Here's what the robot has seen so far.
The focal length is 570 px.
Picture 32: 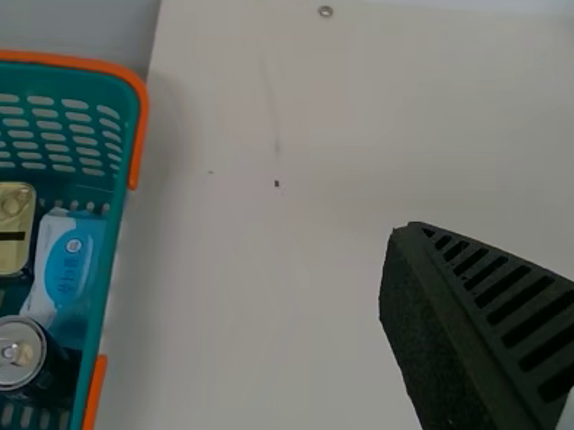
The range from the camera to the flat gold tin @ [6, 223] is 0.54m.
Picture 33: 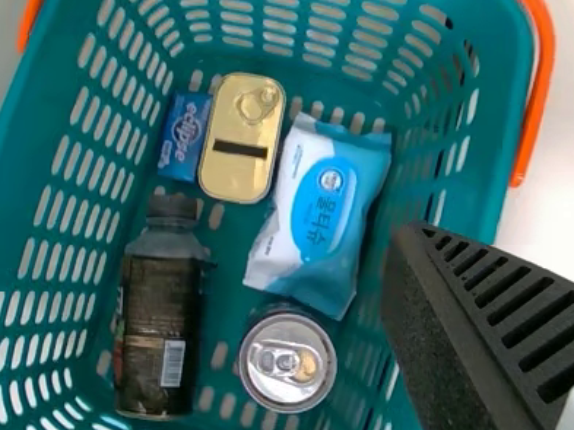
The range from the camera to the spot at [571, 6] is 0.36m.
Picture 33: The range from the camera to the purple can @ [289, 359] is 0.32m.
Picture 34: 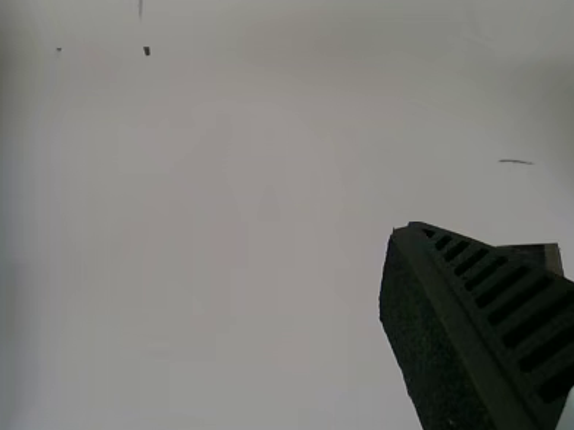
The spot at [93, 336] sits 0.34m from the camera.
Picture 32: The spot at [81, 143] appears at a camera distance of 0.56m.
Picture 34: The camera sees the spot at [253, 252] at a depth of 0.36m.
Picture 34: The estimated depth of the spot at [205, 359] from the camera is 0.35m.
